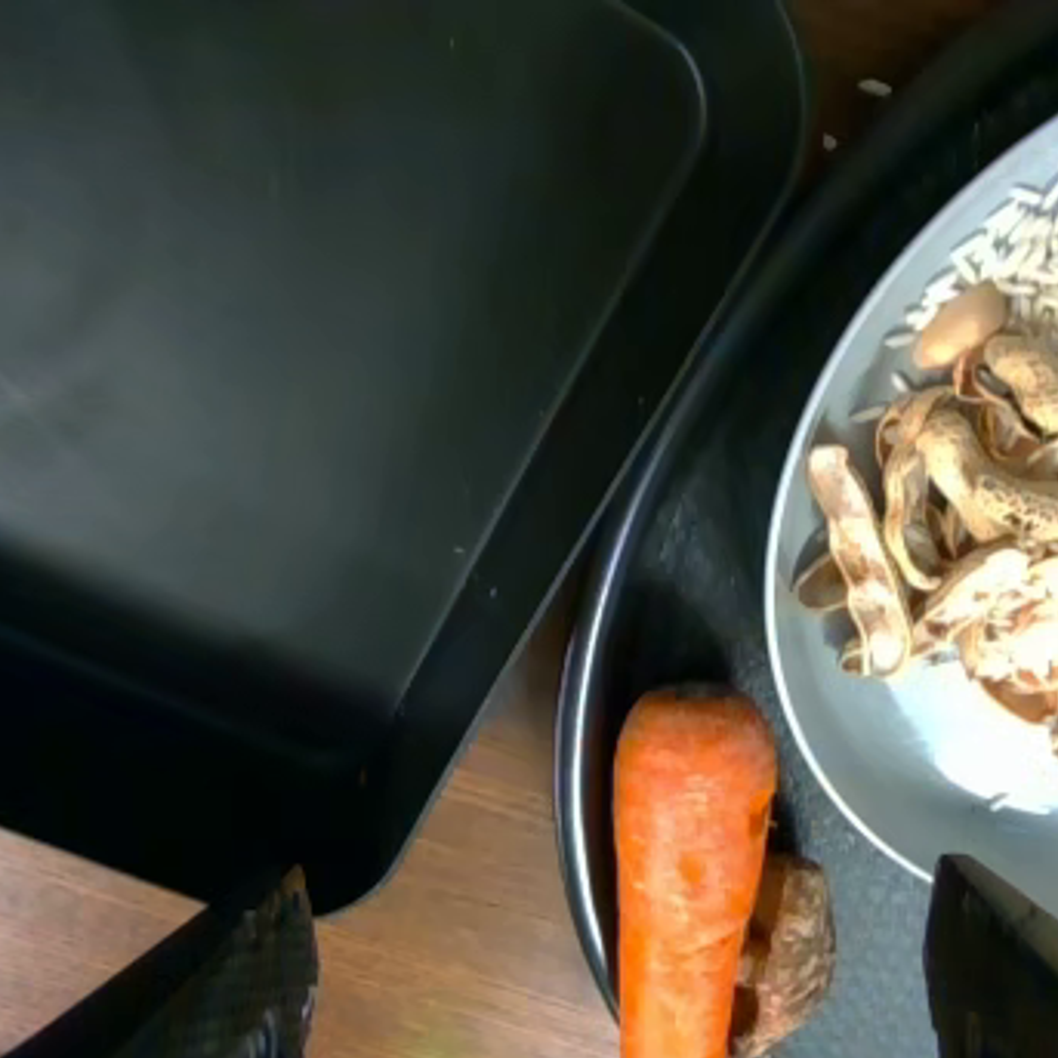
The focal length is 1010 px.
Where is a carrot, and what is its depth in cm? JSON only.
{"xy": [698, 754], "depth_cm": 19.4}
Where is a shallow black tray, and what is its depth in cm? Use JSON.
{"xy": [177, 306], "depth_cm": 18.5}
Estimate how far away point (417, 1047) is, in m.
0.267
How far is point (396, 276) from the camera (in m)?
0.184
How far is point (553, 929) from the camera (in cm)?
25.2
